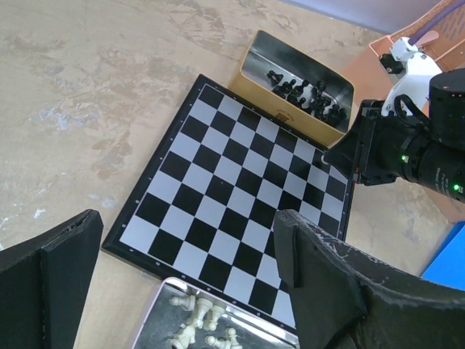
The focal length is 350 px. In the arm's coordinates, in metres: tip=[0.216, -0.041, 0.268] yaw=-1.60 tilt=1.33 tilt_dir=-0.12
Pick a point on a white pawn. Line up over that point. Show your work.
White pawn: pixel (218, 310)
Going straight down, the gripper lands at: (119, 291)
Error right in the image ≈ 0.107 m
Error up in the image ≈ -0.016 m
Image right, in the arm's axes = (cos(yaw), sin(yaw)) = (cos(-1.60), sin(-1.60)) = (-0.029, -1.000)
Image up, in the arm's axes = (-sin(yaw), cos(yaw)) = (1.000, -0.029)
Move = error right * image right + error up * image up = 0.107 * (-0.029, -1.000) + (-0.016) * (1.000, -0.029) = (-0.019, -0.107) m
New position = tip + move = (0.216, -0.041) + (-0.019, -0.107) = (0.197, -0.148) m
Length of the move = sqrt((-0.019)^2 + (-0.107)^2) = 0.109 m
Lined up to begin with (within 0.02 m)? 0.109 >= 0.02, so no
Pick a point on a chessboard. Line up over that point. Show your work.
Chessboard: pixel (236, 169)
Going straight down, the gripper lands at: (119, 291)
Error right in the image ≈ 0.132 m
Error up in the image ≈ 0.156 m
Image right, in the arm's axes = (cos(yaw), sin(yaw)) = (cos(-1.60), sin(-1.60)) = (-0.029, -1.000)
Image up, in the arm's axes = (-sin(yaw), cos(yaw)) = (1.000, -0.029)
Move = error right * image right + error up * image up = 0.132 * (-0.029, -1.000) + 0.156 * (1.000, -0.029) = (0.152, -0.137) m
New position = tip + move = (0.216, -0.041) + (0.152, -0.137) = (0.368, -0.178) m
Length of the move = sqrt(0.152^2 + (-0.137)^2) = 0.205 m
Lined up to begin with (within 0.02 m)? 0.205 >= 0.02, so no
